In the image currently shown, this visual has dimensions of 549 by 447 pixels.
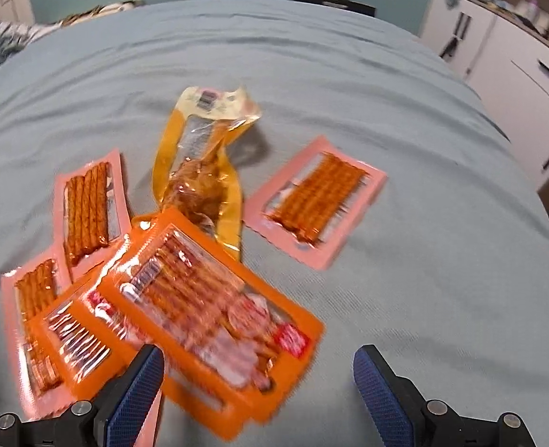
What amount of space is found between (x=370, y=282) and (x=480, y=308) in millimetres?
90

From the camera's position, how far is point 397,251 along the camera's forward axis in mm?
182

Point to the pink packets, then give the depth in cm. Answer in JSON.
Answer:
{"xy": [316, 202], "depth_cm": 19.5}

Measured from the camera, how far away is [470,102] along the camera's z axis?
1.225 feet

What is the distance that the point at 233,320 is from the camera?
13.6cm

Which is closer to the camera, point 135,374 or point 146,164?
point 135,374

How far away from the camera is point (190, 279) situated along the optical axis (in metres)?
0.139

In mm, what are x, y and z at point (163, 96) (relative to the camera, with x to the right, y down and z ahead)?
(-110, -136, 270)

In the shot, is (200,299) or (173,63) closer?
(200,299)

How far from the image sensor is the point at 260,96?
0.907 ft

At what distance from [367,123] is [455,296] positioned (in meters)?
0.177

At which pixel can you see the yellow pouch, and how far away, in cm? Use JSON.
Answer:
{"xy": [207, 157], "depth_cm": 18.5}

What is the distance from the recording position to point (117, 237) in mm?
168

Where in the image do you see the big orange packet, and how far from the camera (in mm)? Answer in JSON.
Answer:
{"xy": [211, 314], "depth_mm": 134}

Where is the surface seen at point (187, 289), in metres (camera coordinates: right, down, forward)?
(-0.042, 0.032, 0.136)

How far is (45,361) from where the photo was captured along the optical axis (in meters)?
0.115

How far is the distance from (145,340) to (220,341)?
0.037 m

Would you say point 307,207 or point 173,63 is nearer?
point 307,207

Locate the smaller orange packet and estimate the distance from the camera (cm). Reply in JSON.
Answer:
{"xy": [78, 336], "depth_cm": 11.9}

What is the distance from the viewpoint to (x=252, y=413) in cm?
11.8

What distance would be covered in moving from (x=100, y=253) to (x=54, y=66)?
0.457 meters
